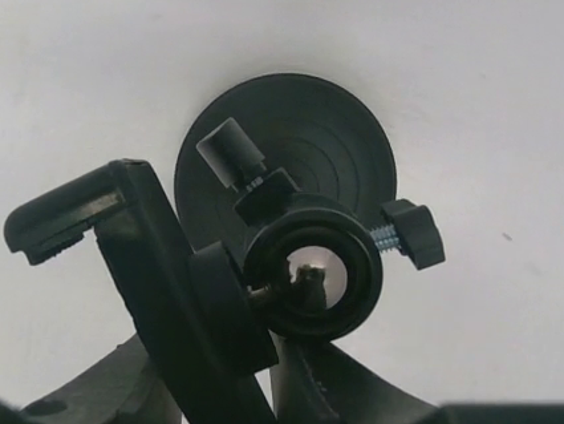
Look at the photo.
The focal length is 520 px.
Can you tell how far the point at column 366, row 185 is from the camera? A rough figure will do. -> 264 millimeters.
Would the point at column 323, row 380 be farther from the viewpoint than the point at column 215, row 11? -> Nope.
dist the point at column 215, row 11 to the point at column 366, row 185? A rough figure will do. -> 114 millimeters.
